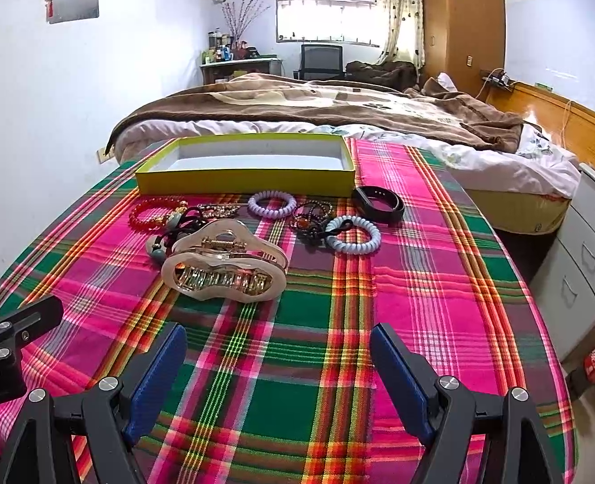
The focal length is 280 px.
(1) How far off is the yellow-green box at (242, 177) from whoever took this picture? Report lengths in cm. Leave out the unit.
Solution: 30.7
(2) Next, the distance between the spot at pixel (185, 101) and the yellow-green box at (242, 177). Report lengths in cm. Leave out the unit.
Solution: 85.4
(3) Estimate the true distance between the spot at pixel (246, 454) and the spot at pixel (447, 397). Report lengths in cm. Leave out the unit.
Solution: 10.4
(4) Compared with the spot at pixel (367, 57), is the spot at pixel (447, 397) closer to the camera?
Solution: yes
